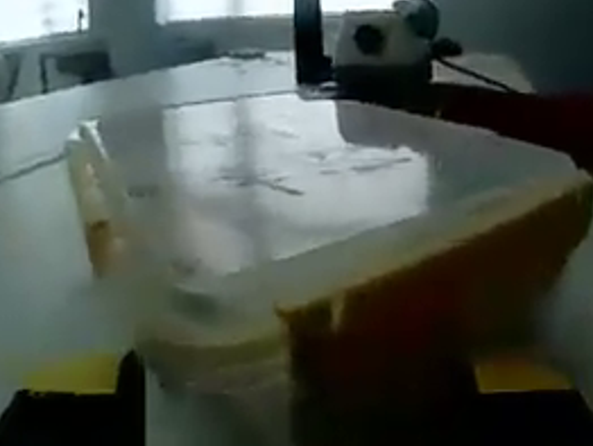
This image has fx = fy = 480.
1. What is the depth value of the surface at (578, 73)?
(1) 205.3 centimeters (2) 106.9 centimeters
1
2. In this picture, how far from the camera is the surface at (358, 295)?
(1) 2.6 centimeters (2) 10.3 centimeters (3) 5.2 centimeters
2
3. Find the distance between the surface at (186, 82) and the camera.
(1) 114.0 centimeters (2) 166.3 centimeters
1
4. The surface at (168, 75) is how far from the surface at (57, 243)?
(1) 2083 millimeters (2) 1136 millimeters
2
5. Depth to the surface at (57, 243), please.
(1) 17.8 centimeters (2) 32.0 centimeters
2
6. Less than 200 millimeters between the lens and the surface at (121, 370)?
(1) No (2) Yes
2
